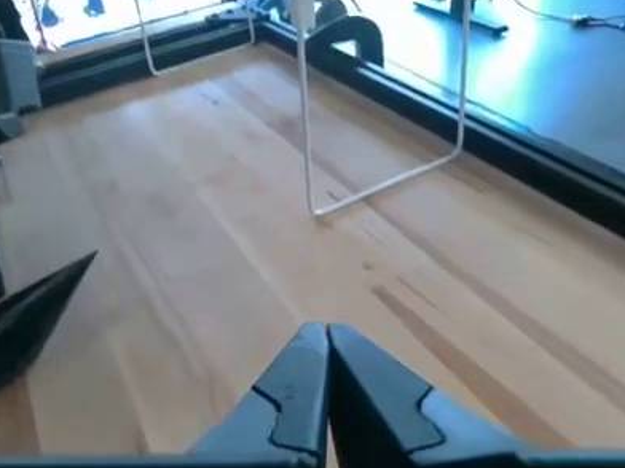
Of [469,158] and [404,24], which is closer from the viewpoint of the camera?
[469,158]

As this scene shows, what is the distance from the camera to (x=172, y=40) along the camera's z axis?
0.588m

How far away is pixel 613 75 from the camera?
2.391m

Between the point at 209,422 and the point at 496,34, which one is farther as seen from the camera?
the point at 496,34

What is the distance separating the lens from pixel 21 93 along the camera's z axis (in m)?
0.239

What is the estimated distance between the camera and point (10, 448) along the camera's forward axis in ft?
0.727

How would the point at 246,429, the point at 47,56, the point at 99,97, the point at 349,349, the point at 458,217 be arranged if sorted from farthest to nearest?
the point at 47,56 > the point at 99,97 > the point at 458,217 > the point at 349,349 > the point at 246,429

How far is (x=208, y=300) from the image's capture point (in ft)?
0.943

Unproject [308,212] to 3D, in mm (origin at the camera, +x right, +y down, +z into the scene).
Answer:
(-3, -14, 344)

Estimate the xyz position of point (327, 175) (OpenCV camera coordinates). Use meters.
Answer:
(0.010, -0.042, 0.377)

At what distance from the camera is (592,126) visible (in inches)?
81.48

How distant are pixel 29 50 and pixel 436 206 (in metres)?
0.248

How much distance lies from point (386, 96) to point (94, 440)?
0.347 meters

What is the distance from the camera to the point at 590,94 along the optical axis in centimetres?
226.8

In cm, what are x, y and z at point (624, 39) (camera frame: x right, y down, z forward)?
(155.1, -97.3, 268.1)

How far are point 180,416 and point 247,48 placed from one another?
476mm

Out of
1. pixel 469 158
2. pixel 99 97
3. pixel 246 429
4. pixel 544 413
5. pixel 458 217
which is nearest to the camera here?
pixel 246 429

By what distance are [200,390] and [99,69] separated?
42.7 centimetres

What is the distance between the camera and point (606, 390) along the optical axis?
226 millimetres

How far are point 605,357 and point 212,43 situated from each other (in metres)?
0.507

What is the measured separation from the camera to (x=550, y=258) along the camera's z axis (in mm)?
293

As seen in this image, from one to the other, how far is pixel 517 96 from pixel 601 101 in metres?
0.328

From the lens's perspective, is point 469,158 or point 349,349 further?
point 469,158
